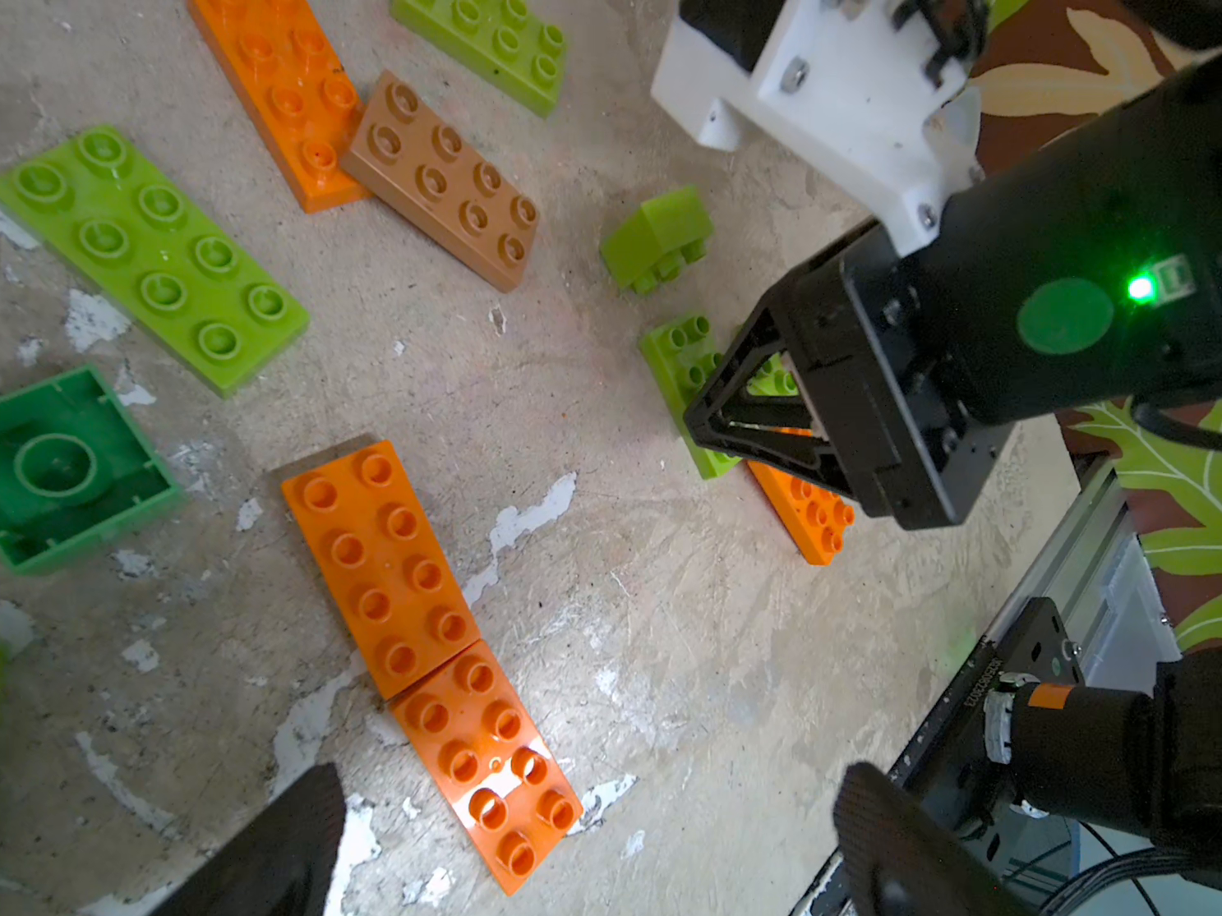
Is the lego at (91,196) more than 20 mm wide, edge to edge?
Yes.
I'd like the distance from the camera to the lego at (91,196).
About 5.4 in.
